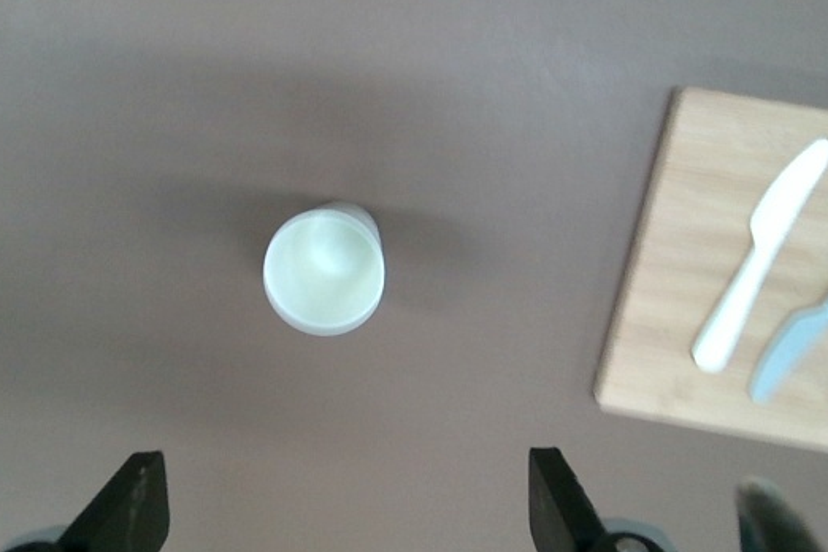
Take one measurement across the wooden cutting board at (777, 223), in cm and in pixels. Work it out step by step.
True size: about 24.3 cm
Edge pixels: (741, 434), (798, 106)
Apparent size = sqrt((798 - 741)^2 + (434 - 106)^2) = 333 px
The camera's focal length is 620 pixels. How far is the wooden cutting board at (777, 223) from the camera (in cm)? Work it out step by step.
Distance from the camera = focal length * true size / apparent size = 620 * 24.3 / 333 = 45.2 cm
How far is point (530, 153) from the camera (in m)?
0.43
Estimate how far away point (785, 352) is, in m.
0.44
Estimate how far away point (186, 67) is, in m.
0.43
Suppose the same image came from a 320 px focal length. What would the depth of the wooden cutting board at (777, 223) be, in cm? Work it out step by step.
Distance from the camera = focal length * true size / apparent size = 320 * 24.3 / 333 = 23.4 cm
